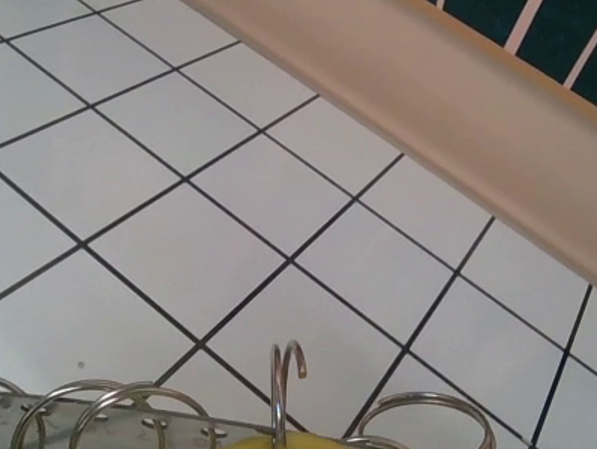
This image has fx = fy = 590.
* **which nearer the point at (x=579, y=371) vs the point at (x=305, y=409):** the point at (x=305, y=409)
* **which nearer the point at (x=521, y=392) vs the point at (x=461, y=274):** the point at (x=521, y=392)
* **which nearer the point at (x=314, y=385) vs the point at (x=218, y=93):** the point at (x=314, y=385)
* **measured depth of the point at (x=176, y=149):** 459 millimeters
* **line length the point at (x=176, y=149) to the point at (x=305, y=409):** 226 millimeters
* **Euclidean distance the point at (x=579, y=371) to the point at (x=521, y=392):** 65 millimeters
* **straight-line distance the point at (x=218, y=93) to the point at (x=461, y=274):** 258 millimeters
